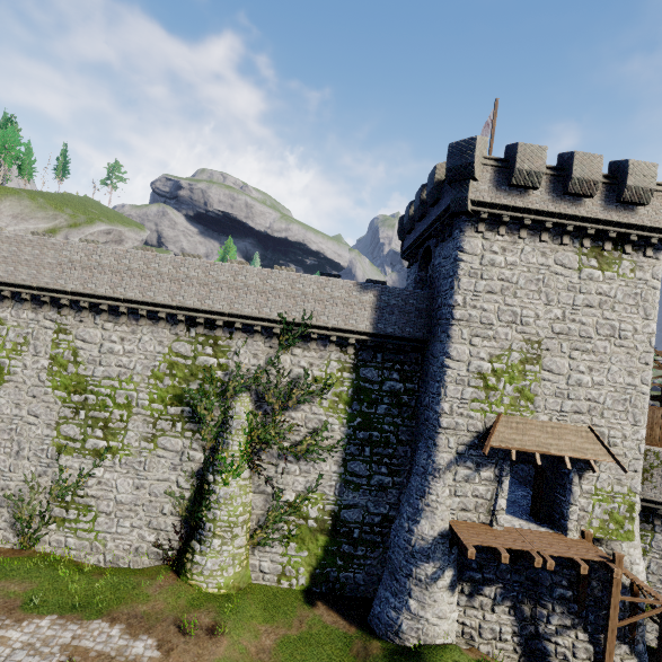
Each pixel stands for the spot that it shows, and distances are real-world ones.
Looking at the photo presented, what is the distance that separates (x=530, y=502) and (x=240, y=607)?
1574 centimetres

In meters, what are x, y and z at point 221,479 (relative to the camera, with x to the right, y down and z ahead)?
(-5.47, 7.43, 18.09)

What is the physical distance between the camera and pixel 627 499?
16.7m

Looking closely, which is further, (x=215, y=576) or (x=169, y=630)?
(x=215, y=576)

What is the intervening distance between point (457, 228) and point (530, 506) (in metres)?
14.0

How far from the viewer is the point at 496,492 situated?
16.4m

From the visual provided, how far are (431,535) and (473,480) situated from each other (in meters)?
3.00

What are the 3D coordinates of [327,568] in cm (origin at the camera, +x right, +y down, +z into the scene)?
(-19, 1245, 1907)

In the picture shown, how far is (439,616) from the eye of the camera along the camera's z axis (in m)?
15.7

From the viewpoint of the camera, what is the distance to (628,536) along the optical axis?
1666 centimetres

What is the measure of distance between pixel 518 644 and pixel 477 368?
12320 millimetres

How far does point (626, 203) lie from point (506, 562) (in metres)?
16.4

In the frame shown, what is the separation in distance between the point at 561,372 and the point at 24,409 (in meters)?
26.6

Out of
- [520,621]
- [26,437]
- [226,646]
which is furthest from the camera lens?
[26,437]

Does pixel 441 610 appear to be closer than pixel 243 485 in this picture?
Yes

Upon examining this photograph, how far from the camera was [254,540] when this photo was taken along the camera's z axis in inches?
734

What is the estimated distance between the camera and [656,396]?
21.2m

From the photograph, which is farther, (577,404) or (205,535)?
(205,535)

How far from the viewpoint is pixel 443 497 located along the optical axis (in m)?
16.3

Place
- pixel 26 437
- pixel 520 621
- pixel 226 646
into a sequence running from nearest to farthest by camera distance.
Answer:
1. pixel 226 646
2. pixel 520 621
3. pixel 26 437

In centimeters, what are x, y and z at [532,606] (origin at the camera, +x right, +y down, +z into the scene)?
(915, 1248, 1660)

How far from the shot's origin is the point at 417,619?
15.7 m

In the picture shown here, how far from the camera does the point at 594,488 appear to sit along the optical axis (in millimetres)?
16655
